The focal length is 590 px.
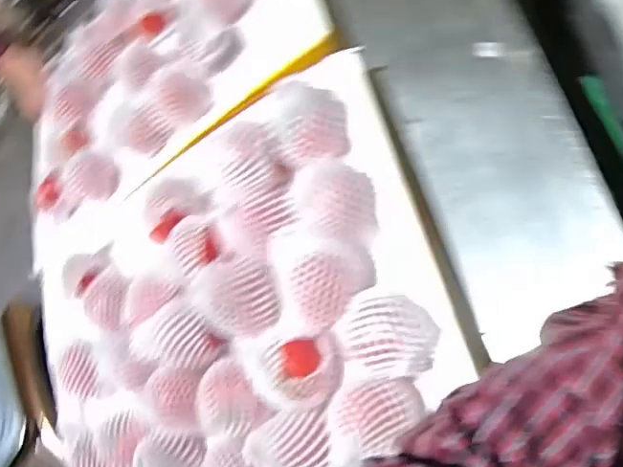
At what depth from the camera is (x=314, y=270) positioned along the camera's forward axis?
0.526m

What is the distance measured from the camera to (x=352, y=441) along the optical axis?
0.469 meters

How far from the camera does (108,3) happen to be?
962 mm

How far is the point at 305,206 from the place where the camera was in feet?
1.930

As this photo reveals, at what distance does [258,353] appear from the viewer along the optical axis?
55.3 centimetres

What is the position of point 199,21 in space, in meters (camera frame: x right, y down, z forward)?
(-0.183, -0.306, 0.827)

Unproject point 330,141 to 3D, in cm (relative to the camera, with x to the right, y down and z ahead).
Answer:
(1.8, -9.5, 61.1)

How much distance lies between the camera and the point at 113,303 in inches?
27.50

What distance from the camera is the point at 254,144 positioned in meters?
0.625

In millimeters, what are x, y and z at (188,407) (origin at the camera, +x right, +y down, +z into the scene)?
(-146, 187, 629)

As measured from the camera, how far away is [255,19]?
0.780 m

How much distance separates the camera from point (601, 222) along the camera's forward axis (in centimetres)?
47.9
